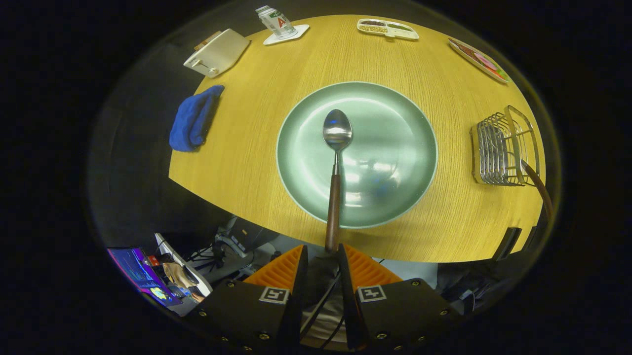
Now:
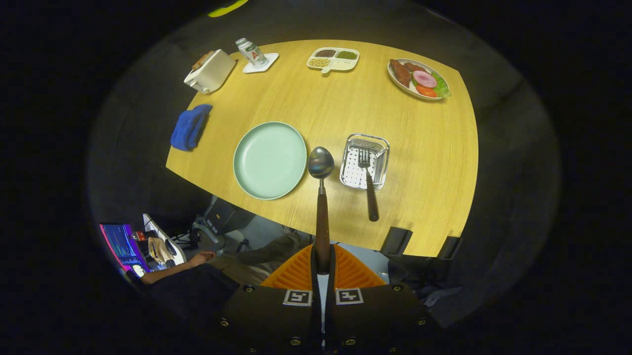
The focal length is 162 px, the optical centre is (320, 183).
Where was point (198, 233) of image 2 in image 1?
[222, 247]
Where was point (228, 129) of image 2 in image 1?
[254, 110]
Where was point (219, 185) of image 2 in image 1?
[249, 201]
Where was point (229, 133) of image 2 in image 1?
[256, 115]
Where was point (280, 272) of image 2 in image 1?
on the gripper
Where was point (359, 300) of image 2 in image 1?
on the gripper
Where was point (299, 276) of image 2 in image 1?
on the gripper
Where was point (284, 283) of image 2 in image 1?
on the gripper
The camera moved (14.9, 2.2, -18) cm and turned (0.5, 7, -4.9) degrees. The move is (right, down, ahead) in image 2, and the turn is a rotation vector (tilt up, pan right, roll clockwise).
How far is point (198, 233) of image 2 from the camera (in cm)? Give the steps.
In image 1: (222, 247)
Lens distortion: too large to triangulate
Depth by eye ≈ 127.8 cm
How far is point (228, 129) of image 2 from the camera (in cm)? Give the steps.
In image 1: (254, 110)
Lens distortion: too large to triangulate
Depth by eye ≈ 44.1 cm
